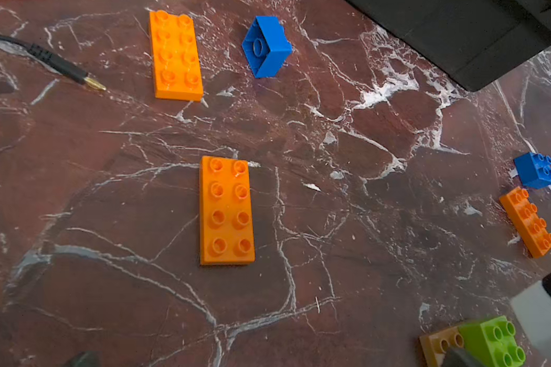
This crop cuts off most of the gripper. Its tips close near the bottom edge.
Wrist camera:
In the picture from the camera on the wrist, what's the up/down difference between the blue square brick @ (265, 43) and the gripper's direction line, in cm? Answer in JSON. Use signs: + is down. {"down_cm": -4.4}
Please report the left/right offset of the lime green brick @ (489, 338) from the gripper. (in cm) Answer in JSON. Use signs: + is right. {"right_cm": 15.5}
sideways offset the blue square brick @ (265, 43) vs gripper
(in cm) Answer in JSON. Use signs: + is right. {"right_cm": -0.2}
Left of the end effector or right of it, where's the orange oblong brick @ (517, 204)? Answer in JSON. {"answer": "right"}
